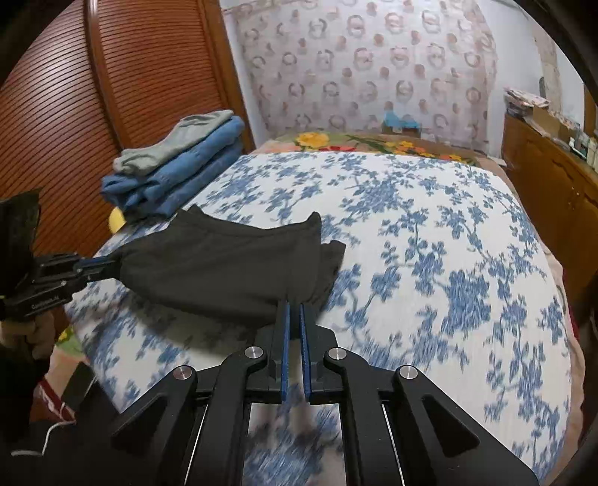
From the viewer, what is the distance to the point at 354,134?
50.22 inches

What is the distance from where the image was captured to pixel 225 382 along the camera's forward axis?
61 mm

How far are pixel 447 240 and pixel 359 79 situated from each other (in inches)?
76.27

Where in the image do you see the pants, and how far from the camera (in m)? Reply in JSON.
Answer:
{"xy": [224, 269], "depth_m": 0.177}

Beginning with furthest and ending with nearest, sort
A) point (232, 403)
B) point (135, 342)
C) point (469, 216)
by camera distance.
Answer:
point (469, 216)
point (135, 342)
point (232, 403)

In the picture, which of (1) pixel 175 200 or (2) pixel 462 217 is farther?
(1) pixel 175 200

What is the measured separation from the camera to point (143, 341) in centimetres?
17.4

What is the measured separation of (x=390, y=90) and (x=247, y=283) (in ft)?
6.65

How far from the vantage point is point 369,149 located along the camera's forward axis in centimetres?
108.2

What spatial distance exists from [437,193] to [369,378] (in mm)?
278

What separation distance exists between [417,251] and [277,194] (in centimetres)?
20.2

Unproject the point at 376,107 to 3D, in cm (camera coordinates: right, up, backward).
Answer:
(70.9, 119.6, -160.9)

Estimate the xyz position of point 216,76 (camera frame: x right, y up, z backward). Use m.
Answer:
(-0.434, 0.970, -0.989)

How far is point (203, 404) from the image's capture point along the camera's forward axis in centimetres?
6.0

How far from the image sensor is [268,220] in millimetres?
275

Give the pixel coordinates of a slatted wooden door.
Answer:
(56, 112)

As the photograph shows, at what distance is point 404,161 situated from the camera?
1.100ft

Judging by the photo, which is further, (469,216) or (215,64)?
(215,64)

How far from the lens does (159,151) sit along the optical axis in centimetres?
30.9
